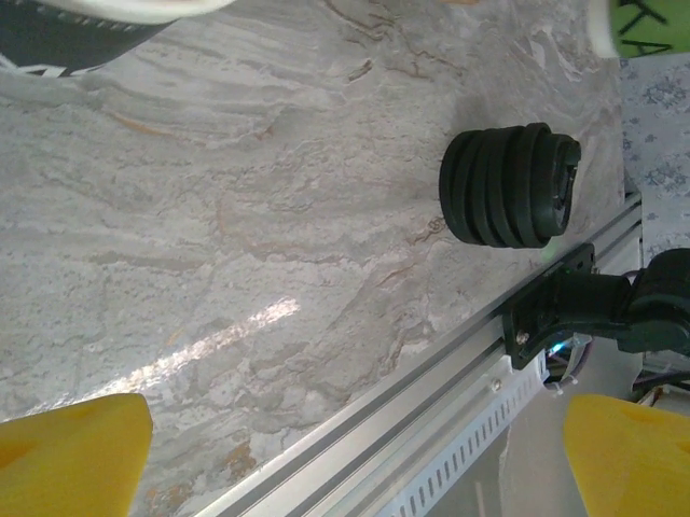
Q: What's farther from the viewpoint: the point at (50, 461) or the point at (343, 137)?
(a) the point at (343, 137)
(b) the point at (50, 461)
A: a
Q: Taking depth into account, what's the distance between the point at (305, 138) and the point at (24, 353)?
(a) 16.1 centimeters
(b) 7.3 centimeters
A: a
Q: Depth reading at the point at (24, 353)?
(a) 33.4 centimeters
(b) 15.8 centimeters
A: b
Q: Estimate the real-world distance between the point at (194, 378) and the point at (174, 183).
(a) 4.9 centimeters
(b) 9.2 centimeters
(c) 2.6 centimeters
(d) 17.4 centimeters
A: b
Q: At what distance from the camera does the point at (305, 138) appear?
(a) 23.4 centimeters
(b) 15.1 centimeters
A: a
